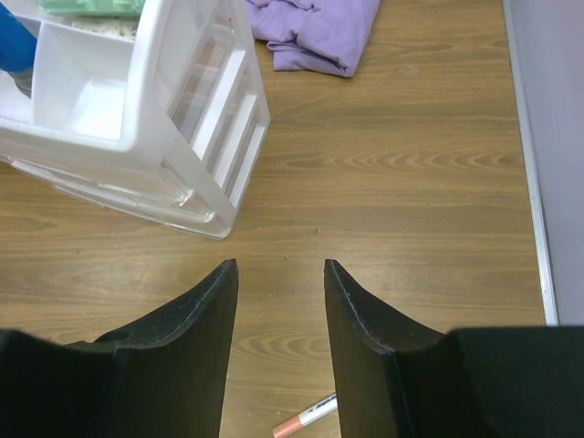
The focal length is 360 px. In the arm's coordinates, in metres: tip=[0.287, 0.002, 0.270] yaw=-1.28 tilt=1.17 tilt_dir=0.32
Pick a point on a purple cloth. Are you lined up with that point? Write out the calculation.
Purple cloth: at (321, 36)
Going straight down, the gripper lands at: (304, 307)
Error right in the image ≈ 0.027 m
Error up in the image ≈ 0.318 m
Image right, in the arm's axes = (cos(yaw), sin(yaw)) = (cos(-1.28), sin(-1.28)) = (0.287, -0.958)
Image up, in the arm's axes = (-sin(yaw), cos(yaw)) = (0.958, 0.287)
Move = error right × image right + error up × image up = 0.027 × (0.287, -0.958) + 0.318 × (0.958, 0.287) = (0.312, 0.065) m
Target = tip + move = (0.287, 0.002) + (0.312, 0.065) = (0.599, 0.067) m
Distance to move = √(0.312² + 0.065²) = 0.319 m
Lined up (within 0.02 m)? 0.319 ≥ 0.02, so no
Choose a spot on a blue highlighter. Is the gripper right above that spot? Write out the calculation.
Blue highlighter: at (16, 41)
Going straight down, the gripper lands at: (304, 307)
Error right in the image ≈ -0.146 m
Error up in the image ≈ 0.126 m
Image right, in the arm's axes = (cos(yaw), sin(yaw)) = (cos(-1.28), sin(-1.28)) = (0.287, -0.958)
Image up, in the arm's axes = (-sin(yaw), cos(yaw)) = (0.958, 0.287)
Move = error right × image right + error up × image up = -0.146 × (0.287, -0.958) + 0.126 × (0.958, 0.287) = (0.079, 0.176) m
Target = tip + move = (0.287, 0.002) + (0.079, 0.176) = (0.366, 0.178) m
Distance to move = √(0.079² + 0.176²) = 0.193 m
Lined up (within 0.02 m)? 0.193 ≥ 0.02, so no
